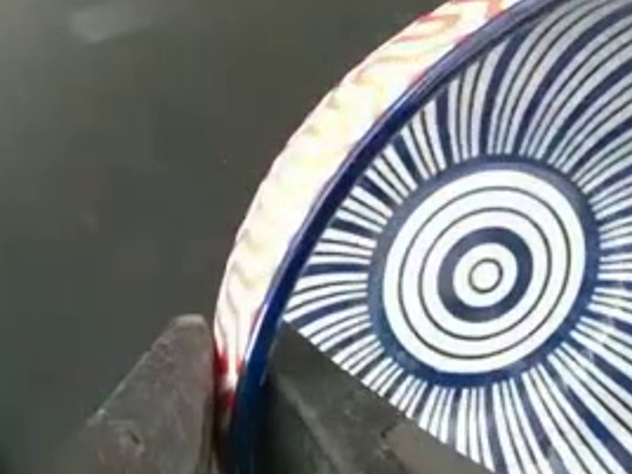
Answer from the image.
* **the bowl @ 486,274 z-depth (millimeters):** 139
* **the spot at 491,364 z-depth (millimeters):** 143
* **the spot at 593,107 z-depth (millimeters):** 130
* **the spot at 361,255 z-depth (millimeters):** 129
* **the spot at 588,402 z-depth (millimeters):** 146
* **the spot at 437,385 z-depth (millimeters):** 141
